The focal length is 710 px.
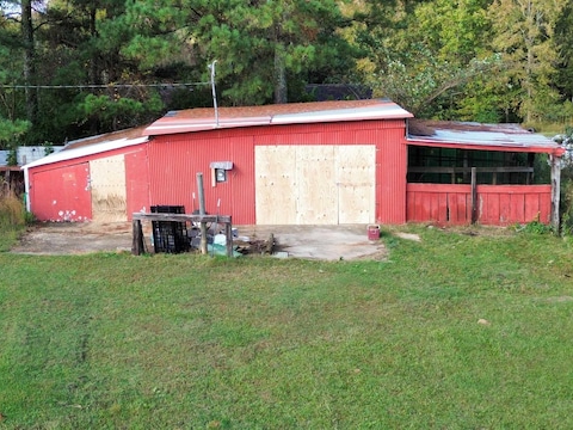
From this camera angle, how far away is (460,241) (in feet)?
47.4

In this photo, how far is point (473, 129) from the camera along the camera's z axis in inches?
760

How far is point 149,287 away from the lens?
11264 millimetres

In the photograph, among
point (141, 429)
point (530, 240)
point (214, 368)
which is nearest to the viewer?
point (141, 429)

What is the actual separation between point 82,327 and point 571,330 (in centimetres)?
635

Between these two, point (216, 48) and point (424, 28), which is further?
point (424, 28)

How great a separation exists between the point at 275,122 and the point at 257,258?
4.31 m

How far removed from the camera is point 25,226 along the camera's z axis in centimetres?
1638

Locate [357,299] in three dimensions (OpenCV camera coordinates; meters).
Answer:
(1.06, 1.25, 10.62)

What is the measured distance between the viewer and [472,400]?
23.6ft

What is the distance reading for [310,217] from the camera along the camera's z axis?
16518 millimetres

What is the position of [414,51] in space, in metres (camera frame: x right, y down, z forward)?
(5.61, -7.13, 31.25)

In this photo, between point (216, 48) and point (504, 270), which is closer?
point (504, 270)

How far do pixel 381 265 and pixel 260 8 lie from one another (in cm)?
1002

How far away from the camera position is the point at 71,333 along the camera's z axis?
9124 millimetres

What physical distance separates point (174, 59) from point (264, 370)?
671 inches

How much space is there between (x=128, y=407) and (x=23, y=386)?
51.5 inches

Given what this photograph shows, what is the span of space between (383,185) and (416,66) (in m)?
14.1

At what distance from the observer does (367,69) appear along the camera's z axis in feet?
95.5

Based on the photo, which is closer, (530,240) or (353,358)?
(353,358)

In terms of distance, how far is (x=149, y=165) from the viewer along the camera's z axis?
54.7ft

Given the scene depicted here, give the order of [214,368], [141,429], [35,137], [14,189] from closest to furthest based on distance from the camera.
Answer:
1. [141,429]
2. [214,368]
3. [14,189]
4. [35,137]

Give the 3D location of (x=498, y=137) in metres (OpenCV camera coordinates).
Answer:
(5.11, -1.86, 17.28)
